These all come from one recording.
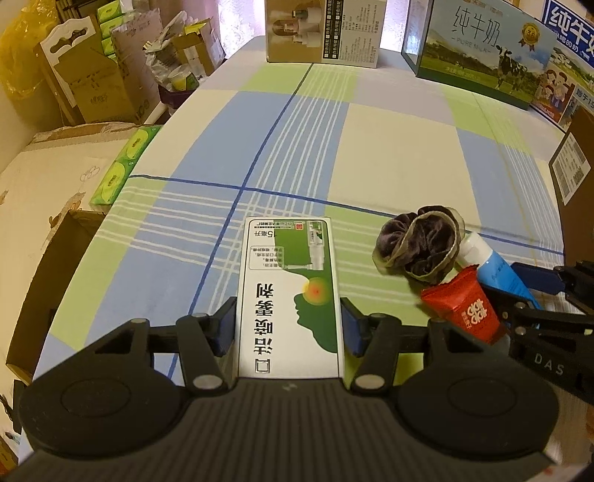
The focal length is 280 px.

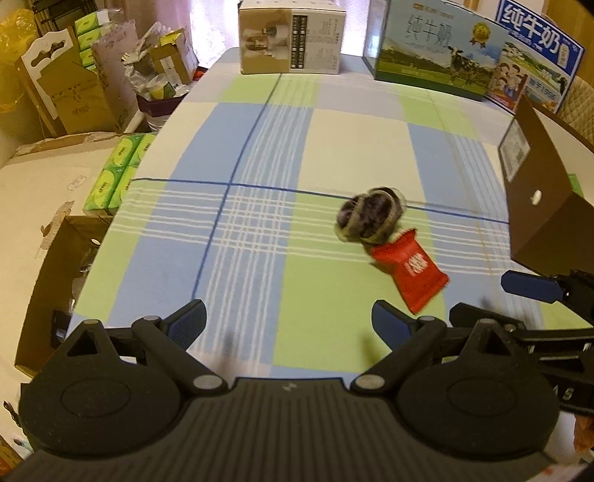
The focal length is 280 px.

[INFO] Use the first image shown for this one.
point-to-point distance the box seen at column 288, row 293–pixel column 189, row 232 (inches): 4.3
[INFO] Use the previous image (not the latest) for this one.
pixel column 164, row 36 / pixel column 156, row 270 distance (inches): 37.1
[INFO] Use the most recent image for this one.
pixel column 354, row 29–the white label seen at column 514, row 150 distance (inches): 45.5
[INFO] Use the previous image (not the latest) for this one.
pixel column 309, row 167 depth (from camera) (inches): 9.8
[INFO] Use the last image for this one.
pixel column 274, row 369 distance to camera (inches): 7.5
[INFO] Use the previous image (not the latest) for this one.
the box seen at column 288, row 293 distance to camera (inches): 5.5
